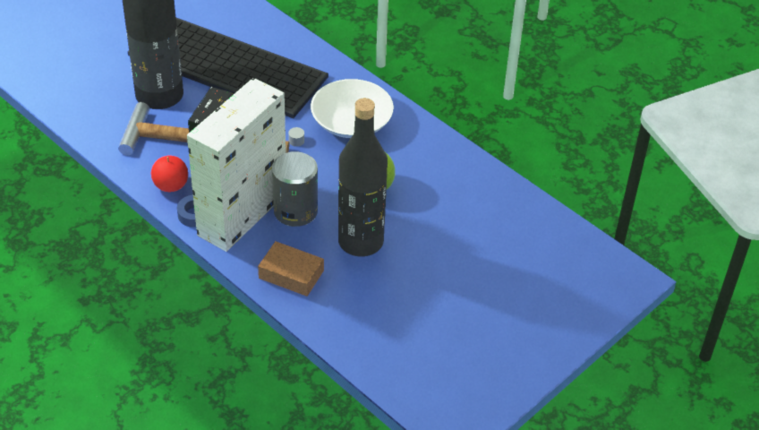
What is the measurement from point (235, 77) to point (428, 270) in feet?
1.852

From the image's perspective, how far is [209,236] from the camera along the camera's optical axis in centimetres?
221.8

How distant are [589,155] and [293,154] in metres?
1.600

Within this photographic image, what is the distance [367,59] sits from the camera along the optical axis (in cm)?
389.8

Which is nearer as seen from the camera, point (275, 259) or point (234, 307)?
point (275, 259)

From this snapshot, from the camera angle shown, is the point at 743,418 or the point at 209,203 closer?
the point at 209,203

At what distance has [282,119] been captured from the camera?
7.149 ft

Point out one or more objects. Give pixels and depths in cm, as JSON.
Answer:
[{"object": "box", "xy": [291, 268], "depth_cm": 215.6}, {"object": "cylinder", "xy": [296, 136], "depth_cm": 237.9}]

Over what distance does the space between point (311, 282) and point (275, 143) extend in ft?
0.771

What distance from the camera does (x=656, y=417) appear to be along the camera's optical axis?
10.083 ft

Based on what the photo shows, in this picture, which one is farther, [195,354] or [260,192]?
[195,354]

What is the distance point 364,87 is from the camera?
8.075ft

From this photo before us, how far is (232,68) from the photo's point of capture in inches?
98.56

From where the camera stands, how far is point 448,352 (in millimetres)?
2089

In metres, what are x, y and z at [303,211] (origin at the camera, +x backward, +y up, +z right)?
(-2.233, 0.005, -0.125)

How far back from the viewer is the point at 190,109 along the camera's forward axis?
2449mm

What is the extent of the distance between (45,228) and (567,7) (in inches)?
66.86

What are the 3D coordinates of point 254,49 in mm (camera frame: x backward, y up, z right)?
(-2542, 310, -235)
